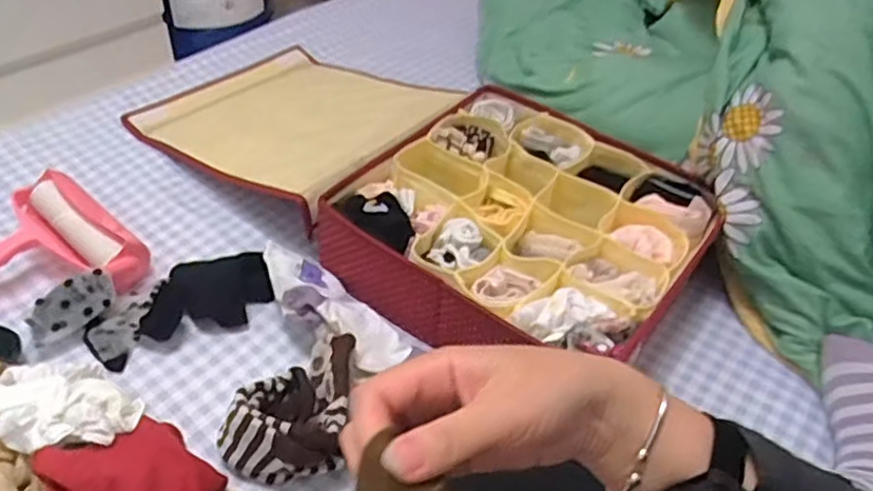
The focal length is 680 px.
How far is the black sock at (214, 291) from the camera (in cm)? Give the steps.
Edges: (140, 322), (275, 297)
Physical span ≈ 14.1 cm
Span in the image = √((275 - 140)² + (322 - 297)²) = 137 px
Depth = focal length · physical span / span in the image = 680 · 14.1 / 137 = 70.0 cm
